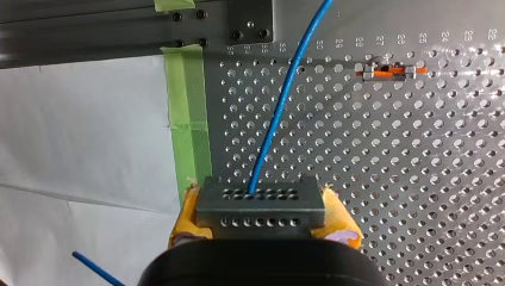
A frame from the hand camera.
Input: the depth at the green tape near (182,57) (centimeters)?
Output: It's about 42.4 cm away.
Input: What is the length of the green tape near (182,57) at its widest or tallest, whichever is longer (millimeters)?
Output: It's about 161 mm long.
